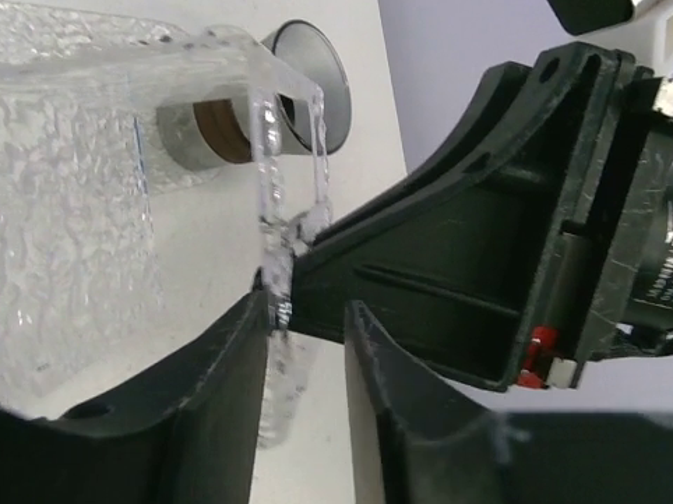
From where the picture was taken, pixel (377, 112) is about 65.7 centimeters away.
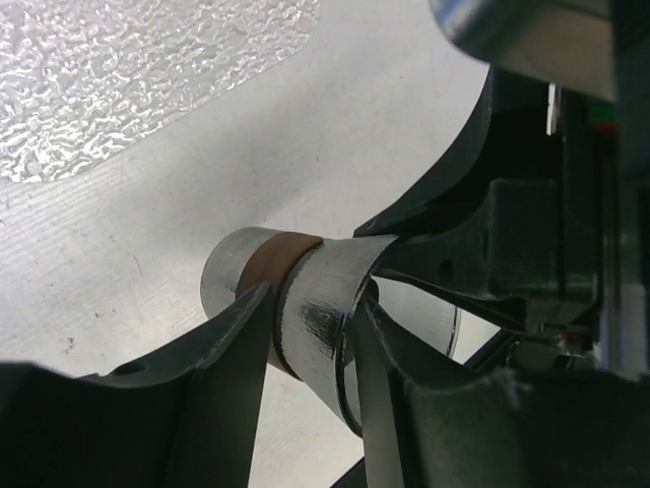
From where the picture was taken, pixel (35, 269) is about 26.7 centimeters away.
